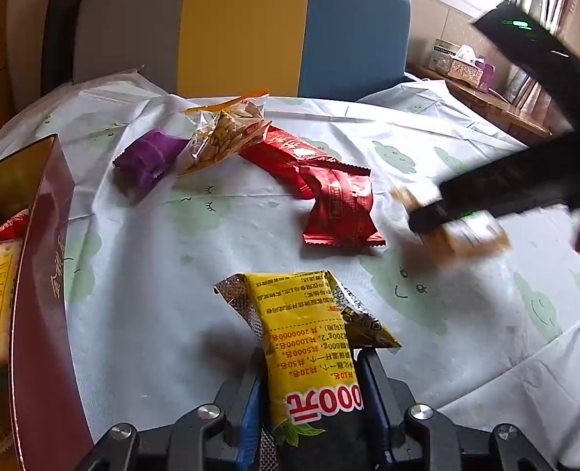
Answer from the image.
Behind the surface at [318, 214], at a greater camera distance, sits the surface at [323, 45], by 61.5 cm.
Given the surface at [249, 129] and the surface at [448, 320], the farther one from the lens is the surface at [249, 129].
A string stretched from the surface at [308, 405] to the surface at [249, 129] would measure 19.6 cm.
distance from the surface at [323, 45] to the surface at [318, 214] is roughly 85.4 cm
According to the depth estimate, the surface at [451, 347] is 13.4 cm from the camera.
